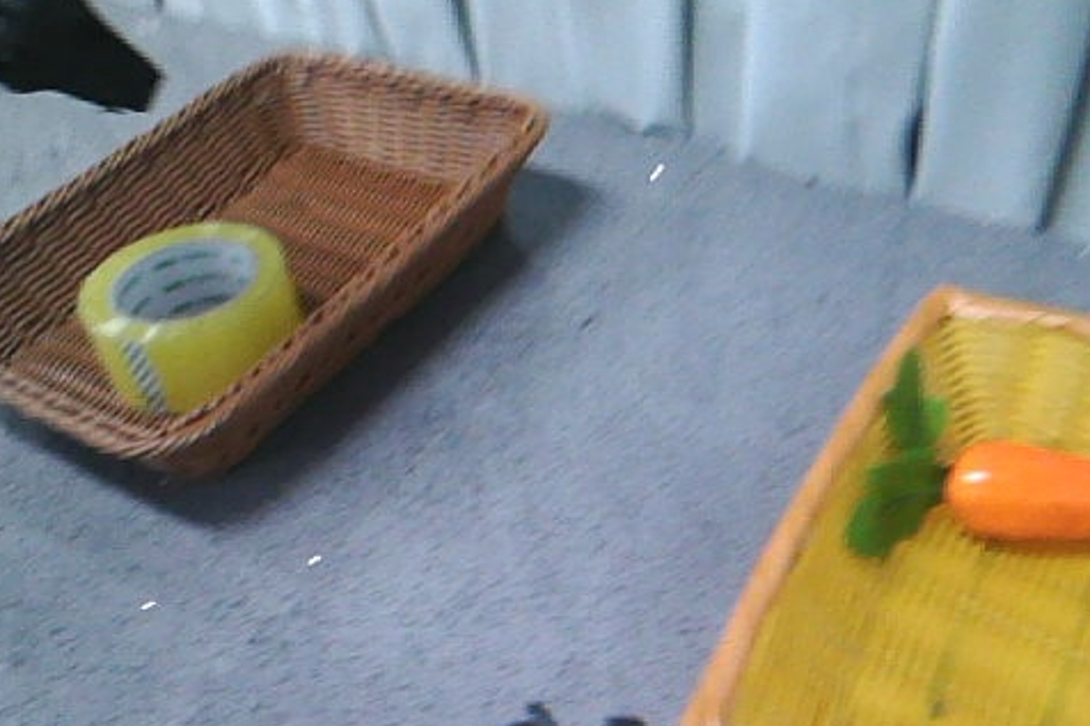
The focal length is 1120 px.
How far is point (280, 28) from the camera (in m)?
0.925
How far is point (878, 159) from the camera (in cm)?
68.3
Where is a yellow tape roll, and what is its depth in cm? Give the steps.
Location: (182, 308)
Edges: (102, 356), (284, 265)
Size in pixels = sqrt((284 - 102)^2 + (356 - 265)^2) = 203 px
True size ≈ 10.5 cm
Distance from the camera = focal length * true size / size in pixels = 1120 * 10.5 / 203 = 57.9 cm
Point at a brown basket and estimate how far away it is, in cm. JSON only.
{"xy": [376, 166], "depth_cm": 76.2}
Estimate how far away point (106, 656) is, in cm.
51.6
